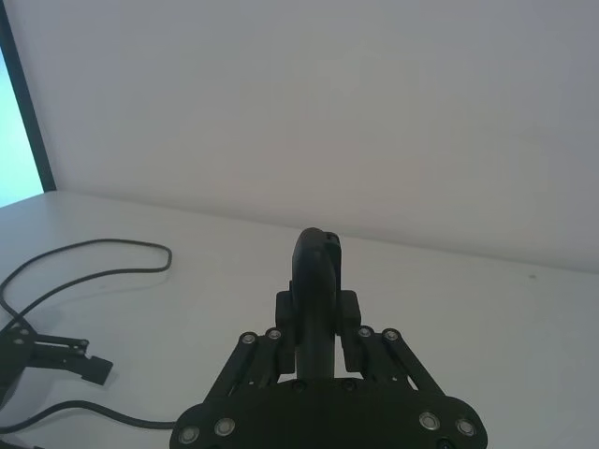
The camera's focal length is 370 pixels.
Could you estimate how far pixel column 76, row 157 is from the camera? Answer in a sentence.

The z-distance from the camera to pixel column 76, row 157 is 72.5 cm.

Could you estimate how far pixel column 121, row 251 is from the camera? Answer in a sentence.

The z-distance from the camera to pixel column 121, row 251 is 54.1 cm.

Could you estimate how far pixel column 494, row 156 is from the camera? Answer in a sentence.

The z-distance from the camera to pixel column 494, row 156 is 51.5 cm.

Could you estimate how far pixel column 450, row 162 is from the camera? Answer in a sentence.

The z-distance from the camera to pixel column 450, row 162 is 53.5 cm.

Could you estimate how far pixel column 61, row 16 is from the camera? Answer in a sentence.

The z-distance from the camera to pixel column 61, row 16 is 60.1 cm.

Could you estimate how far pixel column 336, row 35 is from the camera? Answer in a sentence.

The z-distance from the camera to pixel column 336, row 35 is 50.1 cm.

